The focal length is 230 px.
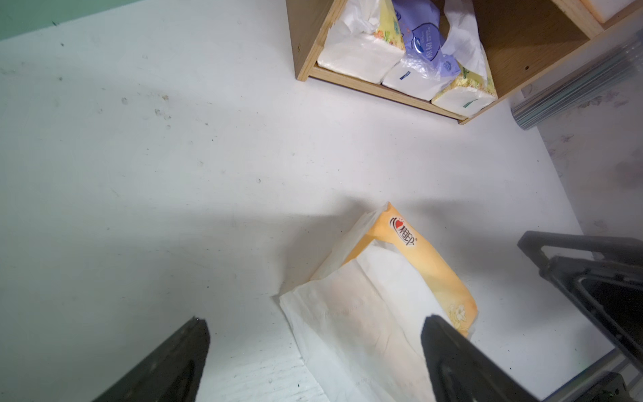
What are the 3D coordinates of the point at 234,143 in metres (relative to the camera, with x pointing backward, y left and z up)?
(-0.202, 0.079, 0.048)

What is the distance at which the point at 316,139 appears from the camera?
0.811 feet

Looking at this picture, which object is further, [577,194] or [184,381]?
[577,194]

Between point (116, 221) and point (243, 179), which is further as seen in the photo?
point (243, 179)

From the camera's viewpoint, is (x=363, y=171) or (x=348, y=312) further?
(x=363, y=171)

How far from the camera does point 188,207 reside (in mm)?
170

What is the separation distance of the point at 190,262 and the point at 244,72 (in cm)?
17.8

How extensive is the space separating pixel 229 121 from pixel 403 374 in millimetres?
229

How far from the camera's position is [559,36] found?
0.959ft

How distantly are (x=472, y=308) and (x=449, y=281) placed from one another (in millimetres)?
30

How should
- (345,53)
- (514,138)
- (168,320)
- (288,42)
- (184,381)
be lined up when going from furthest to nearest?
(514,138)
(288,42)
(345,53)
(168,320)
(184,381)

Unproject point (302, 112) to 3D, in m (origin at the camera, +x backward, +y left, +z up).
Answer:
(-0.249, 0.021, 0.092)

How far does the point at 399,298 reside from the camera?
0.512 feet

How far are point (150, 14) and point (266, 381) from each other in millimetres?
304

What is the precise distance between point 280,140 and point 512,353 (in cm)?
37.6

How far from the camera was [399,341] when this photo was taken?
0.152 meters

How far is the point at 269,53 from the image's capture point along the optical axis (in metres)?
0.252

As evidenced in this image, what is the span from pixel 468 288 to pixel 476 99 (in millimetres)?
250

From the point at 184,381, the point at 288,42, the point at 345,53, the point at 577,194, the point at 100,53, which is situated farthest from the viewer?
the point at 577,194

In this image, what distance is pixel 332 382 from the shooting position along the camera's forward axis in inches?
6.61

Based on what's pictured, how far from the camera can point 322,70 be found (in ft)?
0.828

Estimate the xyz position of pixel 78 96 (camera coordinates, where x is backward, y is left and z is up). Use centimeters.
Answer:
(-15.8, 17.5, 7.0)

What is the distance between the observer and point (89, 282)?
0.134m
